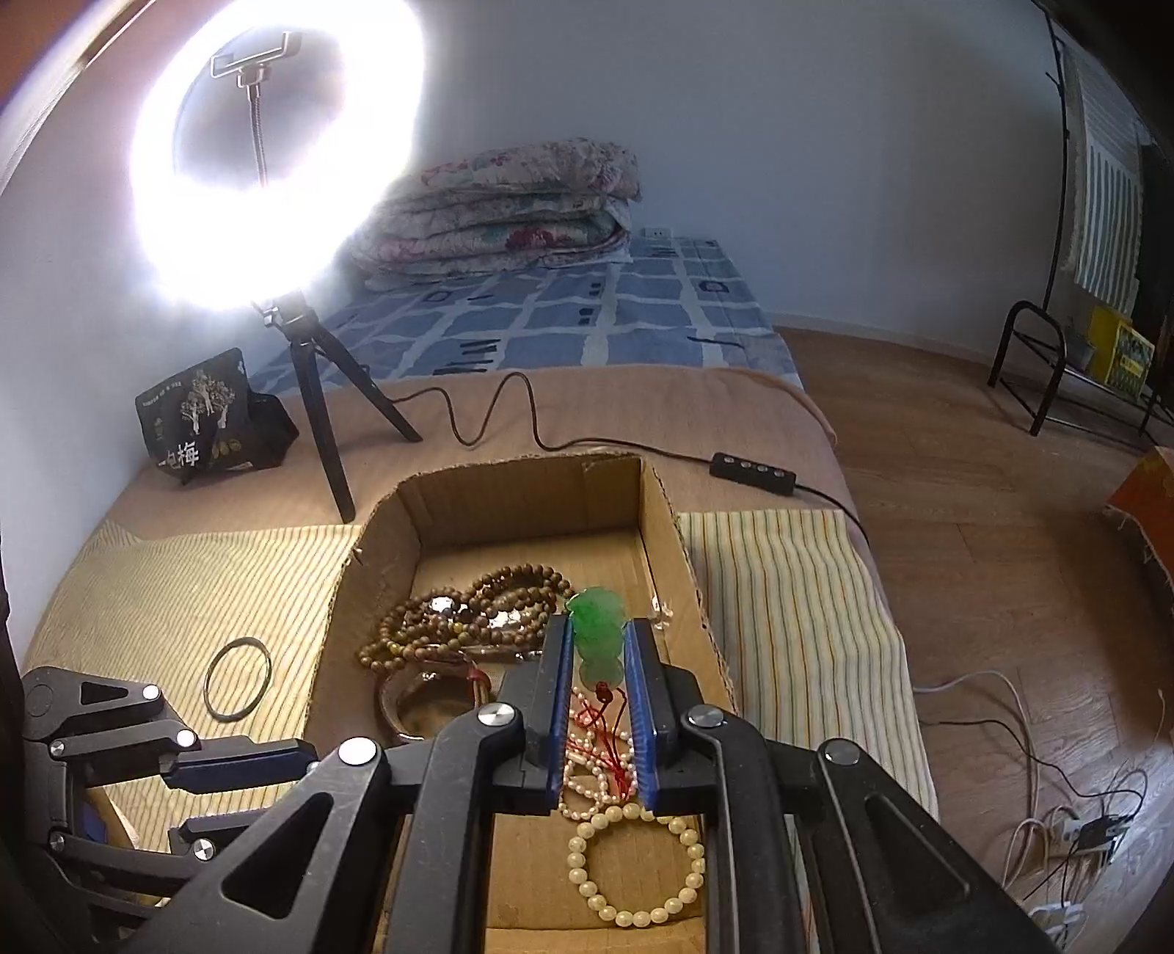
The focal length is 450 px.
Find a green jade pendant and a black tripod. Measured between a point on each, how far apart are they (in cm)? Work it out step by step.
Green jade pendant: at (599, 621), depth ≈ 12.7 cm
Black tripod: at (323, 411), depth ≈ 33.0 cm
Offset across the image ≈ 25.5 cm
Depth offset = 33.0 − 12.7 = 20.3 cm
Distance = √(offset across the image² + depth offset²) = √(25.5² + 20.3²) = 32.6 cm
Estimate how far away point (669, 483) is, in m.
0.351
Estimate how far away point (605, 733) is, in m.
0.197
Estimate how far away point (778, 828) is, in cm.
5.0
